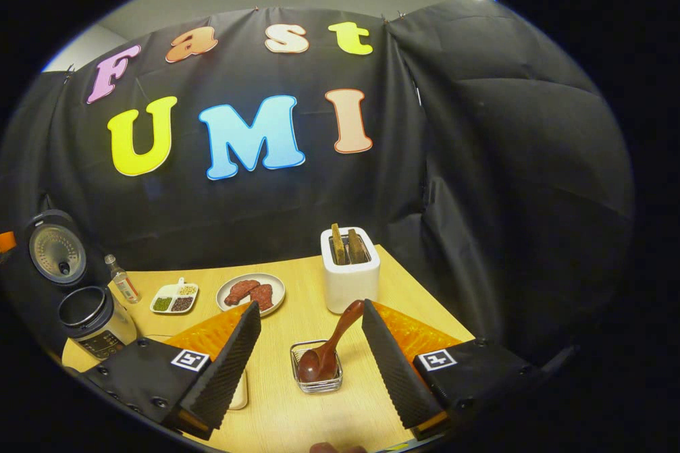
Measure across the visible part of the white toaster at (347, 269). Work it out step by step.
True size ≈ 11.8 cm
Opposite edges: (324, 272), (380, 266)
Apparent size = √((380 − 324)² + (272 − 266)²) = 56 px
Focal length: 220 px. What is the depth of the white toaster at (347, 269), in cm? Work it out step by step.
Distance from the camera = focal length × true size / apparent size = 220 × 11.8 / 56 = 46.4 cm
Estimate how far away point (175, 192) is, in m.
0.673
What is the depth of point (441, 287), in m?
0.821
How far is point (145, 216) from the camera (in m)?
0.654
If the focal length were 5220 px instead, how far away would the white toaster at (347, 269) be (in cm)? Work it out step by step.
Distance from the camera = focal length × true size / apparent size = 5220 × 11.8 / 56 = 1099.9 cm
